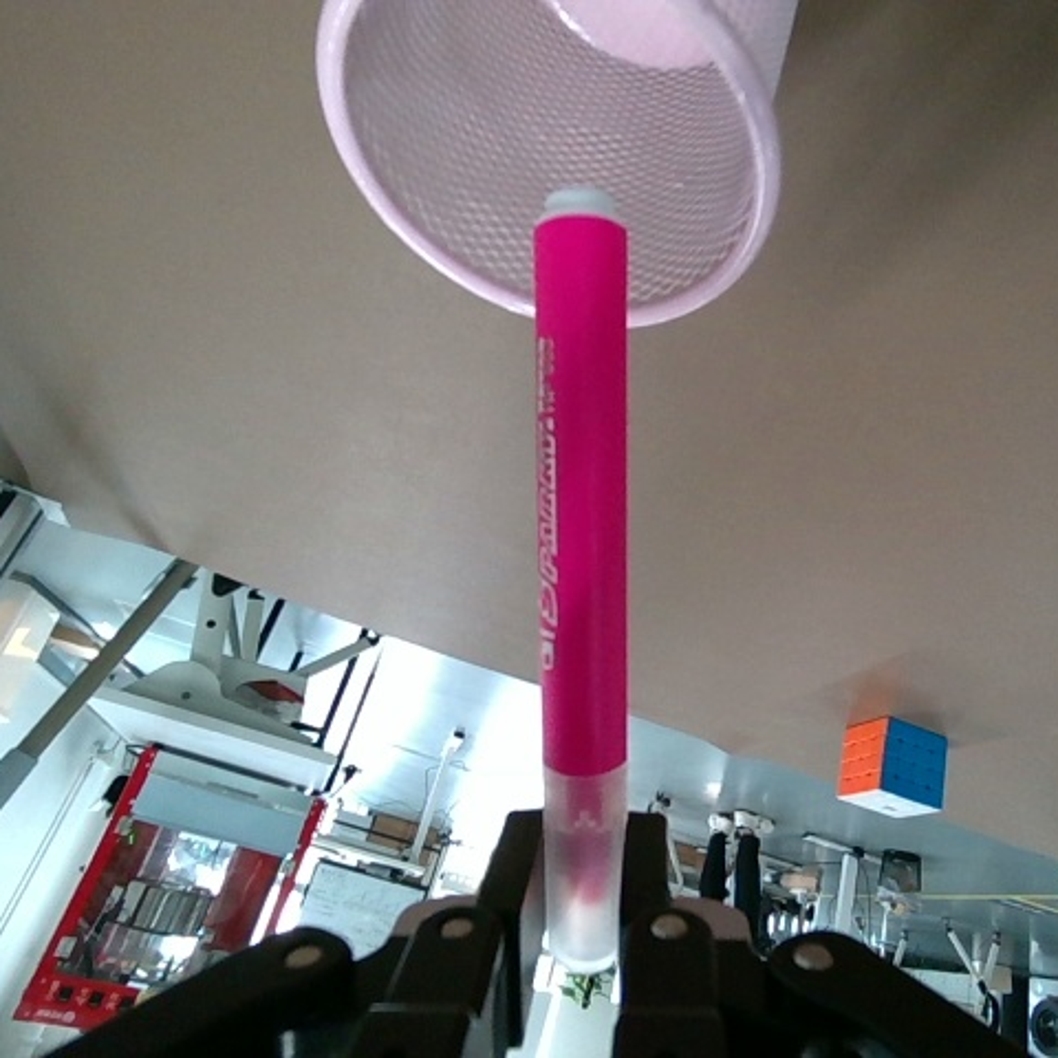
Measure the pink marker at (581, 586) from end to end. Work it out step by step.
Actual size ~ 12.9 cm
Opposite edges: (581, 190), (581, 970)
Apparent size = 970 - 190 = 780 px
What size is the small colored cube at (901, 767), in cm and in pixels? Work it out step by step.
Actual size ~ 7.7 cm
Opposite edges: (842, 762), (943, 771)
Apparent size = sqrt((943 - 842)**2 + (771 - 762)**2) = 101 px
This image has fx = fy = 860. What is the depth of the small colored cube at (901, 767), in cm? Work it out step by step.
Depth = focal length * actual size / apparent size = 860 * 7.7 / 101 = 65.6 cm
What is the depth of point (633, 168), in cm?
21.0
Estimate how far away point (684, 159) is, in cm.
20.7
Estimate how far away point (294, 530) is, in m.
0.600
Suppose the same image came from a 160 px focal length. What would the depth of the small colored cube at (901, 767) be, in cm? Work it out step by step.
Depth = focal length * actual size / apparent size = 160 * 7.7 / 101 = 12.2 cm
